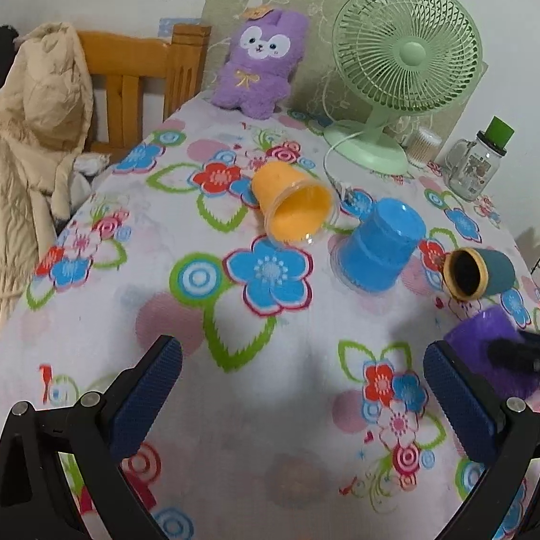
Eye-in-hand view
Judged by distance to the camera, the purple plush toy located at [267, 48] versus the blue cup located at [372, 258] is farther.
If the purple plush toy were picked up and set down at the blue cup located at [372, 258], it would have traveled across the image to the right.
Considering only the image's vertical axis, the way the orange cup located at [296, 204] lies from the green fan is down.
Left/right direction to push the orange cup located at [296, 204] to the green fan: right.
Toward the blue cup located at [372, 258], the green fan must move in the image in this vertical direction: down.
